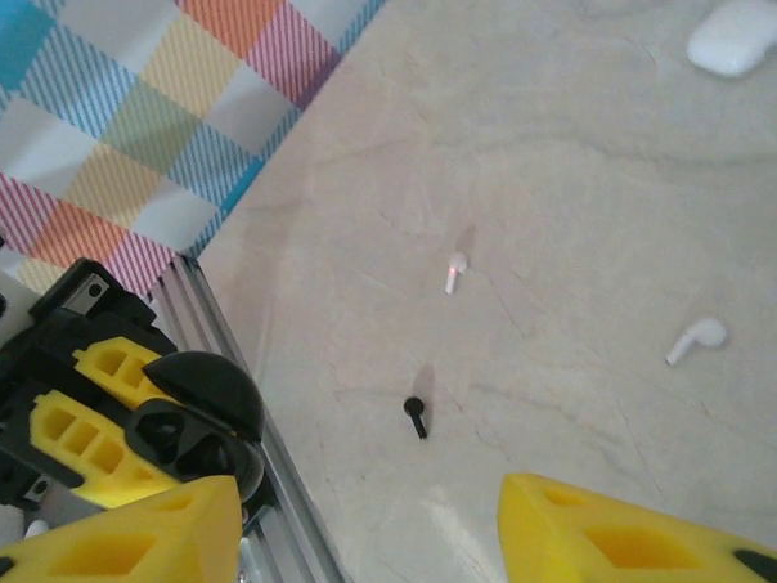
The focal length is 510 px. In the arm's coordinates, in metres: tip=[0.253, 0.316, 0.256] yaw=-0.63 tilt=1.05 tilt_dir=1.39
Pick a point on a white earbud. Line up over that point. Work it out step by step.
White earbud: pixel (709, 333)
Spot straight below the gripper: (640, 528)
Error right in the image ≈ 0.057 m
Error up in the image ≈ 0.096 m
Image right, in the arm's axes = (cos(yaw), sin(yaw)) = (cos(-0.63), sin(-0.63)) = (0.808, -0.589)
Image up, in the arm's axes = (-sin(yaw), cos(yaw)) = (0.589, 0.808)
Move = error right · image right + error up · image up = 0.057 · (0.808, -0.589) + 0.096 · (0.589, 0.808) = (0.103, 0.044) m
Target = tip + move = (0.253, 0.316) + (0.103, 0.044) = (0.356, 0.360) m
Length of the move = √(0.103² + 0.044²) = 0.112 m
Lined up already (within 0.02 m)? 0.112 ≥ 0.02, so no
